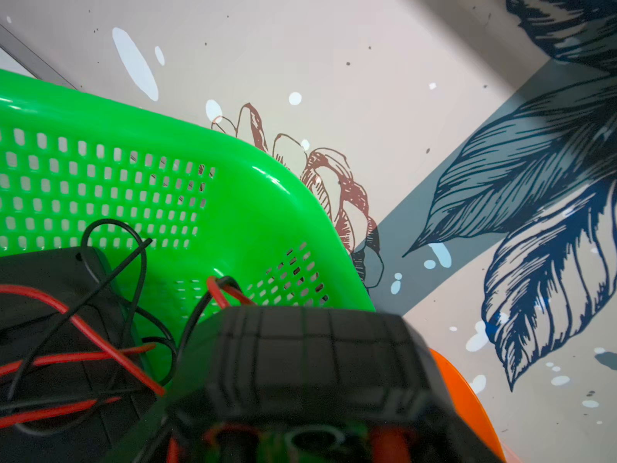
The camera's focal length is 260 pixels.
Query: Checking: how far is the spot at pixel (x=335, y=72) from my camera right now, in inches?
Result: 8.2 inches.
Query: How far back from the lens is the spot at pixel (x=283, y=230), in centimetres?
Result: 17.6 centimetres.
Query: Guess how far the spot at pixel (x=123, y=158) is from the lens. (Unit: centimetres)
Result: 13.5 centimetres.
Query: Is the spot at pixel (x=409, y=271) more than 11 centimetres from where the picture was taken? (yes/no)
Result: Yes.
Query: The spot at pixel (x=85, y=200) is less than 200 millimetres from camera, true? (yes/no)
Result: Yes.
